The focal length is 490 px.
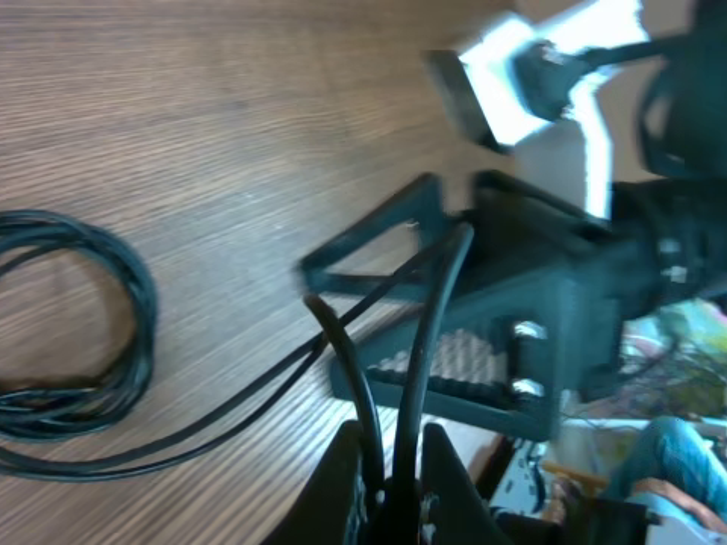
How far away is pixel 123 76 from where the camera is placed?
0.282 m

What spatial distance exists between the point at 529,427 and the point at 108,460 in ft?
0.678

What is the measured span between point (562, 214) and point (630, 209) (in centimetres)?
3.3

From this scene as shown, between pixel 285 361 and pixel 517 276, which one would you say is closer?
pixel 517 276

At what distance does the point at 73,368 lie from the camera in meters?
0.244

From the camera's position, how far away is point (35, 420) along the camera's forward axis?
23.0 cm

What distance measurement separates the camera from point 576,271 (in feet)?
0.440

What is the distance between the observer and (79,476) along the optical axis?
9.42 inches

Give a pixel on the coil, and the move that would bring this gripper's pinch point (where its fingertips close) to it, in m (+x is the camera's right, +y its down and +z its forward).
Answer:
[141,324], offset (-0.122, -0.006, 0.173)

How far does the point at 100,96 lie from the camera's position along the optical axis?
272mm

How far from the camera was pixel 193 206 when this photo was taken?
302mm

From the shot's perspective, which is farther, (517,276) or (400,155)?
(400,155)

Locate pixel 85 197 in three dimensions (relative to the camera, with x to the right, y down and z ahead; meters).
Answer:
(-0.141, -0.038, 0.259)

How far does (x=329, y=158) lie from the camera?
0.390m

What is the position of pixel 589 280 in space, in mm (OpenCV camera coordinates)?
(67, 2, 142)

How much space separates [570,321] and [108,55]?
0.909 ft

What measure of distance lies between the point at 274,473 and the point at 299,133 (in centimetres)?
23.7
